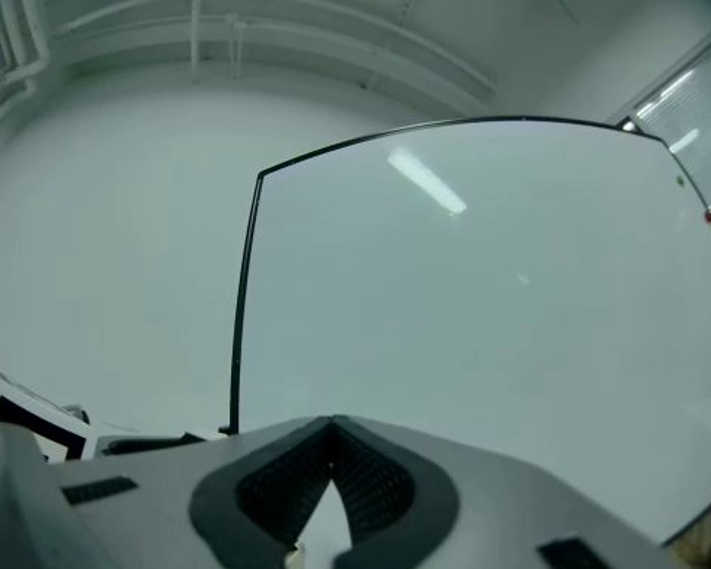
distance from camera to the point at <499, 375>?
about 24.2 cm

distance from camera to the point at <372, 183>?
about 39.4 cm

distance from camera to the point at <445, 206>?
about 34.3 cm

distance from camera to the point at <231, 142>?
about 89.6 cm

distance from camera to the point at <441, 285>?
about 30.0 cm

distance from camera to the point at <322, 329>?
about 31.6 cm

I'd like the distance from the camera to the point at <487, 269>.
about 29.3 cm

what is distance between the point at <231, 142> and the point at <499, 375>
about 130.0 cm

